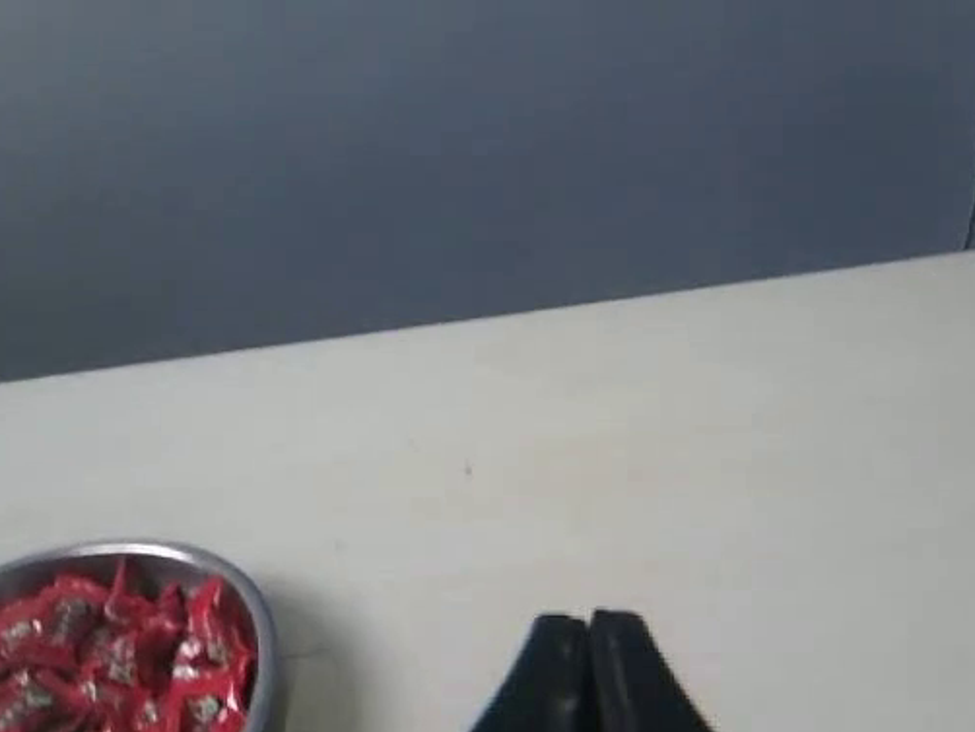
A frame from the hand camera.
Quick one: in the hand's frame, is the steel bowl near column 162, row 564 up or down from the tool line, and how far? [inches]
Shift 6.1 inches down.
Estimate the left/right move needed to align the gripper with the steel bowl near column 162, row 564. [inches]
About 8.1 inches left, I think.
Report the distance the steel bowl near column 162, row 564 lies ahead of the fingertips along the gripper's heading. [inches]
12.5 inches.
